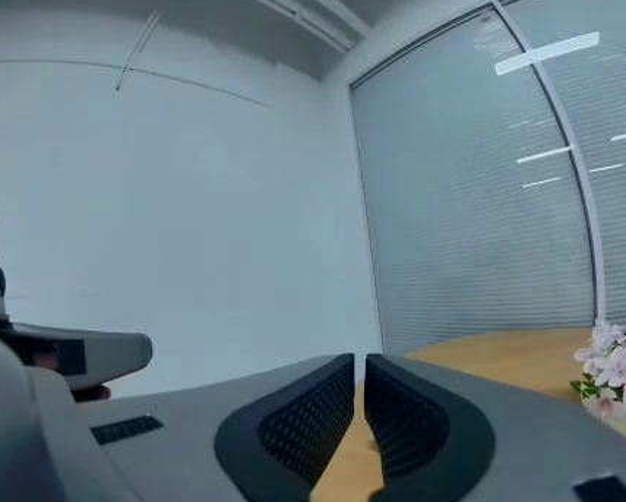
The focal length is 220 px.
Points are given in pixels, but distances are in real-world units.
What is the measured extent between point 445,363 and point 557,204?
0.737 metres

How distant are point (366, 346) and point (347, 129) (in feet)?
4.459

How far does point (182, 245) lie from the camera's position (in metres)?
0.906

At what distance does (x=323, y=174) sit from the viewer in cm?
138.0

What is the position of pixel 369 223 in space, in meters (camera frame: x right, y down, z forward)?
(0.317, -0.159, 1.221)

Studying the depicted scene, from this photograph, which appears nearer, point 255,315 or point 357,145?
point 255,315

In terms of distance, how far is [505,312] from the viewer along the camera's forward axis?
671mm

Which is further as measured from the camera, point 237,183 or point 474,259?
point 237,183

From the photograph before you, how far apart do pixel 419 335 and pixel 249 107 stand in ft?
5.089

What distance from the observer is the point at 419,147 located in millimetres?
954

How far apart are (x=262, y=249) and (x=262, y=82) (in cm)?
104.5

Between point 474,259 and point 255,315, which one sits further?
point 255,315

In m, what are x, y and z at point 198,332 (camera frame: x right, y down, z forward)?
(-0.484, 0.334, 0.886)

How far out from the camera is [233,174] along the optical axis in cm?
106.4

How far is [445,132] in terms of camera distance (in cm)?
83.8

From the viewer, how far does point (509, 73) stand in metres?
0.554

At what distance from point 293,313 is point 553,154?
4.522 ft

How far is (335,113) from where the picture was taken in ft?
4.534

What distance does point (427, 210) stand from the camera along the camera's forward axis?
3.082ft

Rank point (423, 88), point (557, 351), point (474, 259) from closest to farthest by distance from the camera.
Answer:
point (557, 351) → point (474, 259) → point (423, 88)

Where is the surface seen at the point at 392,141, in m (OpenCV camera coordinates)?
(0.416, -0.609, 1.074)

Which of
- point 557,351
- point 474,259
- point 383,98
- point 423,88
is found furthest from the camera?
point 383,98

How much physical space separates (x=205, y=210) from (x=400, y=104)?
44.72 inches
